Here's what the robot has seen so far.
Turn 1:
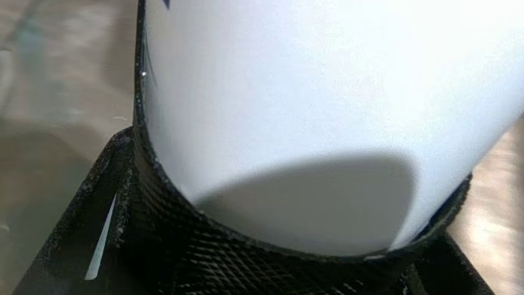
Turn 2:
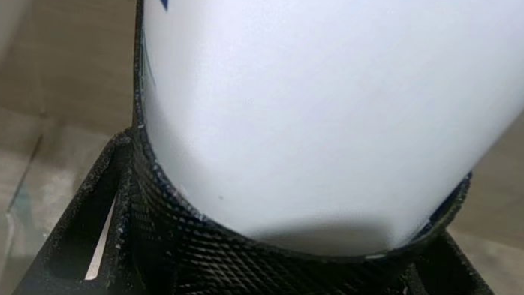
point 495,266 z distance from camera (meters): 0.635
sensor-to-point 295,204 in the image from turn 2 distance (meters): 0.064
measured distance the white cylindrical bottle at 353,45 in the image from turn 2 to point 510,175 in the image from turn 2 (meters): 0.494
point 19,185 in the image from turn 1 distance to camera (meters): 0.303
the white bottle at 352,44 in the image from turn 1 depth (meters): 0.049
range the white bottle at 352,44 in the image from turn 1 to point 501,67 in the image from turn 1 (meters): 0.017
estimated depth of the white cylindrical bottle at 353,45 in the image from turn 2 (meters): 0.049
